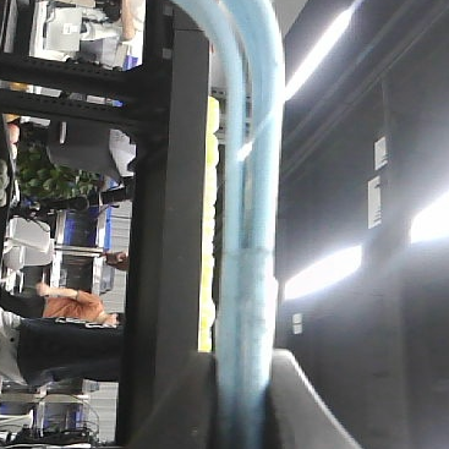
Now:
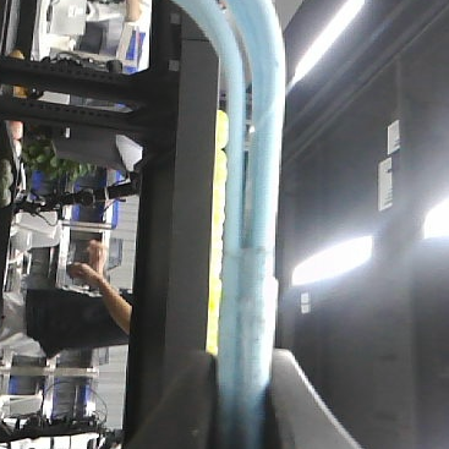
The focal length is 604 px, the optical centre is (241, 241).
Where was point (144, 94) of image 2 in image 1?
[138, 89]
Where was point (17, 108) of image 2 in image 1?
[15, 100]
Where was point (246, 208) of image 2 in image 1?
moved
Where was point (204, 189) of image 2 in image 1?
[196, 169]
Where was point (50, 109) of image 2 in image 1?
[47, 102]
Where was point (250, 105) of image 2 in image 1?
moved
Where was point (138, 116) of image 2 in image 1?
[132, 110]
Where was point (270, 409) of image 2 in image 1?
on the gripper
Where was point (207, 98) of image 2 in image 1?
[198, 84]
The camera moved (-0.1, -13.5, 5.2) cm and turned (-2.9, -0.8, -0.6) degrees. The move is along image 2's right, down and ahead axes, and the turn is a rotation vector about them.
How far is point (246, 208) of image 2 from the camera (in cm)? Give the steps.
Same point in image 1: it moved, so can't triangulate
Depth by eye ≈ 11.3 cm
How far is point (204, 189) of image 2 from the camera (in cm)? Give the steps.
Same point in image 1: (196, 169)
Lens distortion: small
Corrected for the turn = (196, 169) rotated by (2.9, 0.8, 0.6) degrees = (205, 137)
Shift in y = 137 − 189 = -52 px
Pixels from centre = 137 − 241 = -104 px
Depth = (focal length × move down − pixels from centre × move ahead) / shift = (604 × (-13.5) − (-104) × 5.2) / (-52) = (-8154 − (-540.8)) / (-52) = -7613.2 / (-52) = 146.4 cm
